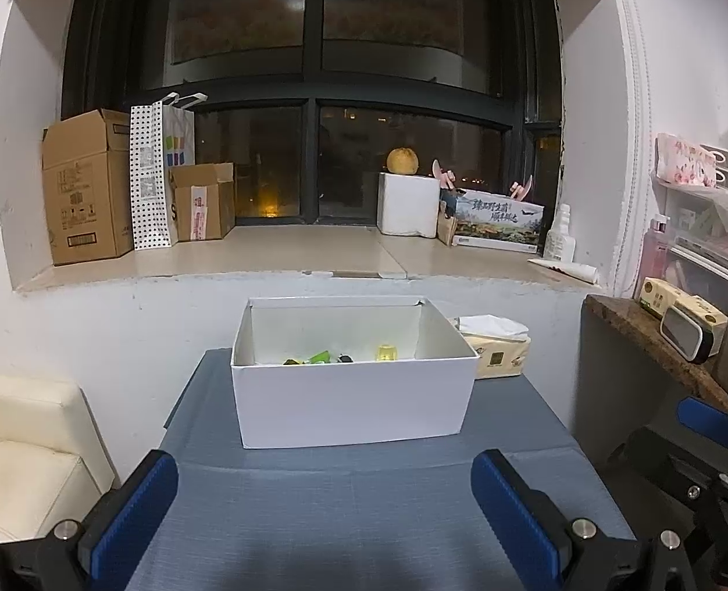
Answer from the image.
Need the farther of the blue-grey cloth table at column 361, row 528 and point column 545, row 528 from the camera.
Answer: The blue-grey cloth table at column 361, row 528, it's more distant.
